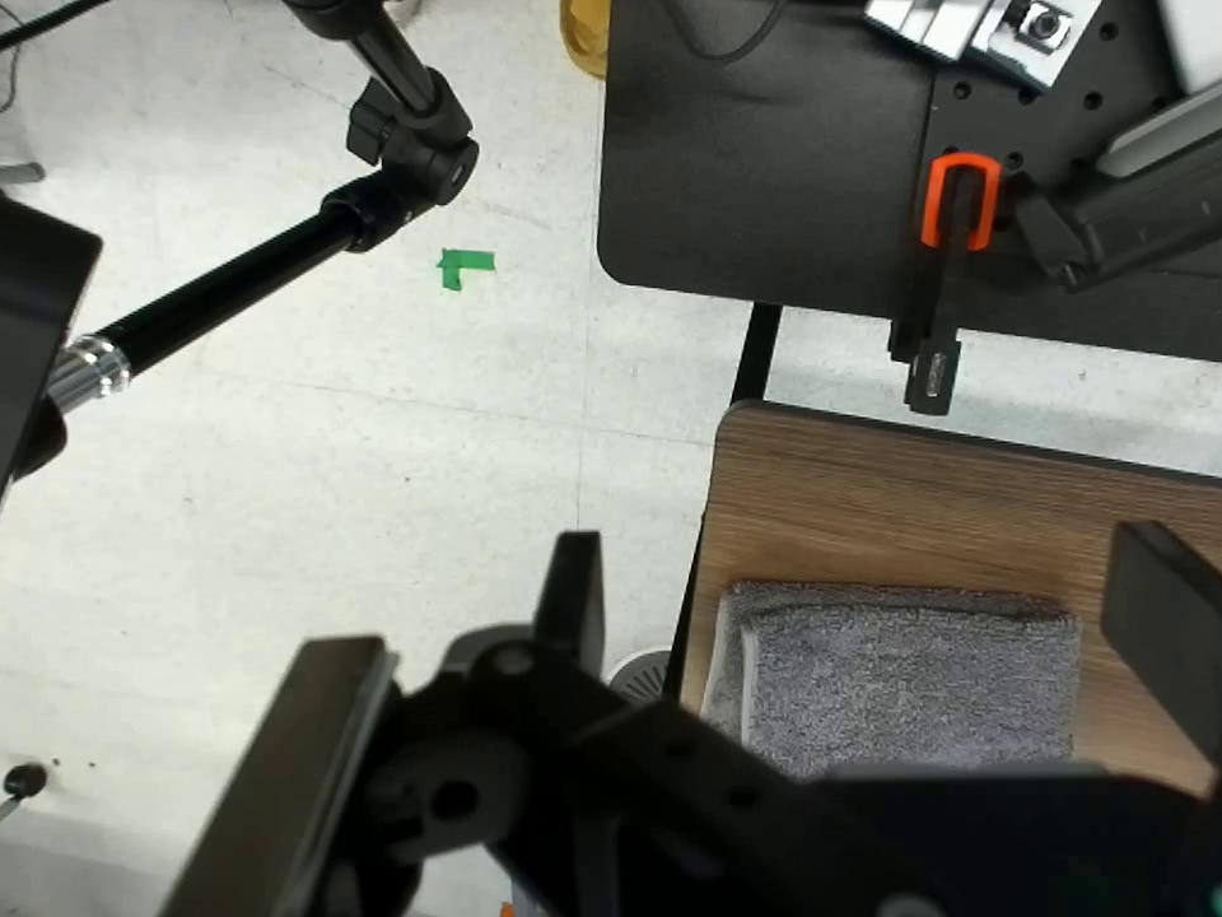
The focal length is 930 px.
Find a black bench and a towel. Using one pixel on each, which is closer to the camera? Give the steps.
Black bench: pixel (765, 166), depth ≈ 41.9 cm
Towel: pixel (910, 682), depth ≈ 47.1 cm
Compare the depths: 41.9 < 47.1
Answer: black bench
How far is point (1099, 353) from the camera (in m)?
1.12
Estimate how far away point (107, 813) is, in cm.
176.6
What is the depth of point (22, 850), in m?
1.86
